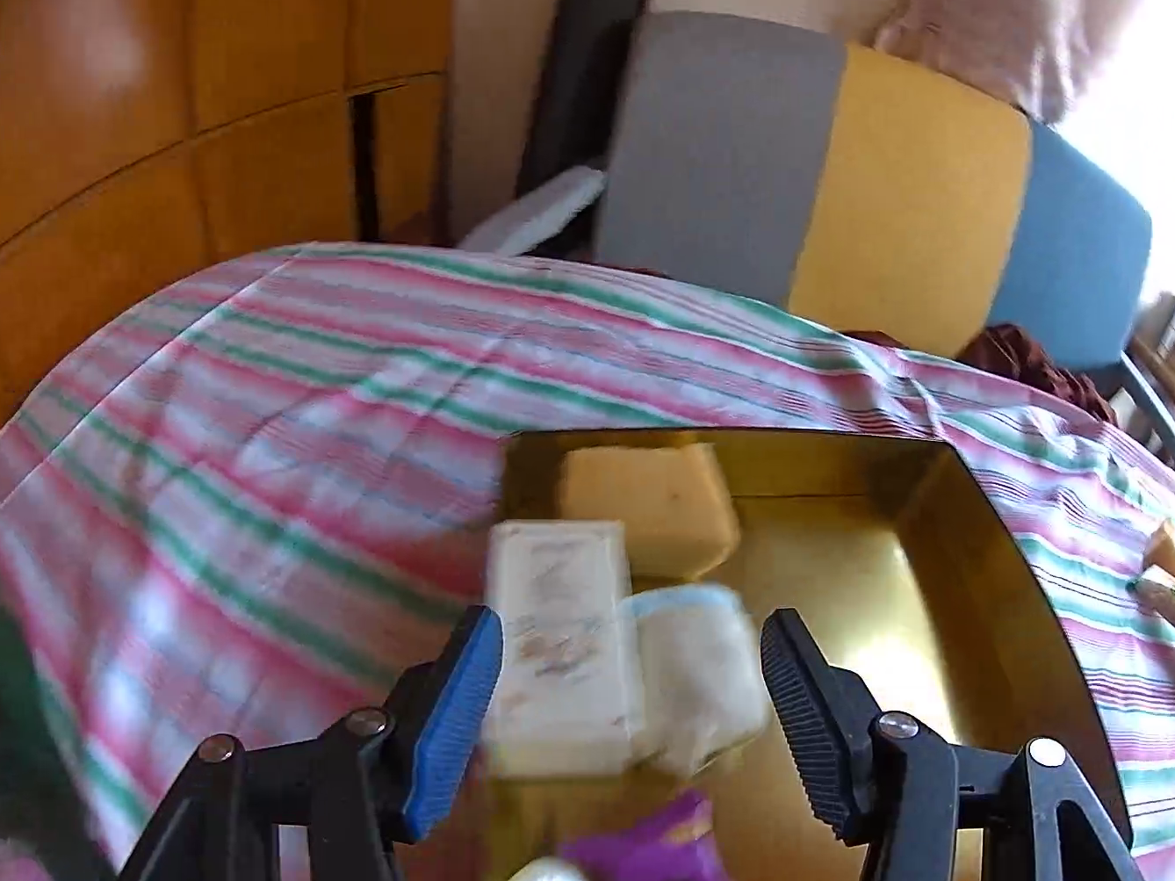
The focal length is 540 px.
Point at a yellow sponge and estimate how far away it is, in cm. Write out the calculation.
Pixel: (669, 498)
Edge pixels: (647, 449), (651, 576)
Size in the image = sqrt((651 - 647)**2 + (576 - 449)**2) = 127 px
Actual size ~ 6.0 cm
Distance = focal length * actual size / size in the image = 540 * 6.0 / 127 = 25.5 cm
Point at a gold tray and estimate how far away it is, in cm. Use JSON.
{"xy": [879, 538], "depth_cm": 30.8}
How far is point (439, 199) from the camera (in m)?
1.175
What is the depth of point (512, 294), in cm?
45.6
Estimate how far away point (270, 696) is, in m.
0.192
